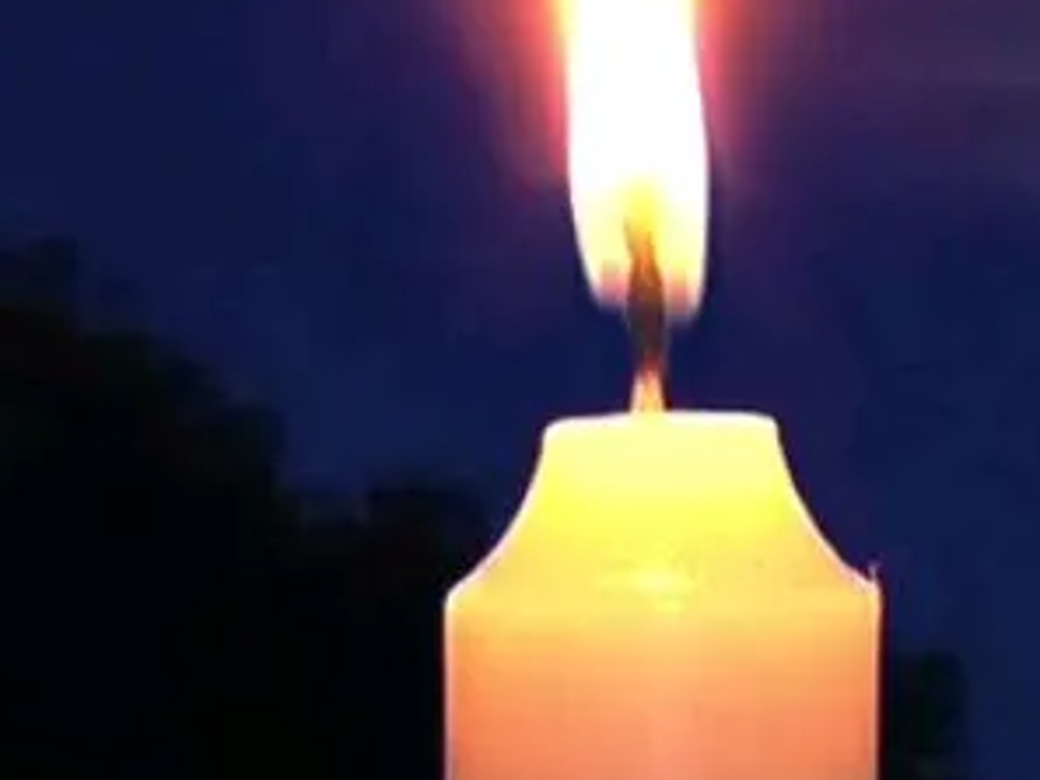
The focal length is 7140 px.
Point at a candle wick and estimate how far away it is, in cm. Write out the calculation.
Pixel: (646, 316)
Endpoints: (632, 215), (653, 414)
Span in pixels = √((653 − 632)² + (414 − 215)²) = 200 px
Physical span ≈ 1.0 cm
Depth = focal length × physical span ÷ span in pixels = 7140 × 1.0 ÷ 200 = 35.7 cm
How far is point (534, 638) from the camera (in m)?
0.358
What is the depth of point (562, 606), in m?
0.358
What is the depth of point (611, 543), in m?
0.360
